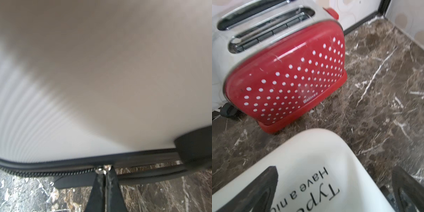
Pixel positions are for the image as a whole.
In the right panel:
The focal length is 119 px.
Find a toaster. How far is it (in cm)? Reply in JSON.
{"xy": [285, 79], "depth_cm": 21.1}
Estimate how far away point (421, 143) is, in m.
0.334
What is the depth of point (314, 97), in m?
0.318
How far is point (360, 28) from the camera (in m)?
0.469
